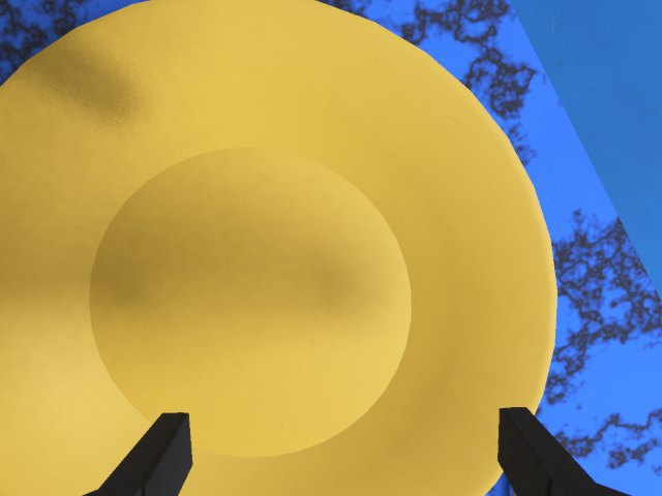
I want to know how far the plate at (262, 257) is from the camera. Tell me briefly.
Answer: The range from the camera to the plate at (262, 257) is 6.8 inches.
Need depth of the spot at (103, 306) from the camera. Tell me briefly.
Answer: Relative to the camera, the spot at (103, 306) sits at a depth of 6.9 inches.
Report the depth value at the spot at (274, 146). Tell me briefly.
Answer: Looking through the camera, the spot at (274, 146) is about 6.6 inches away.
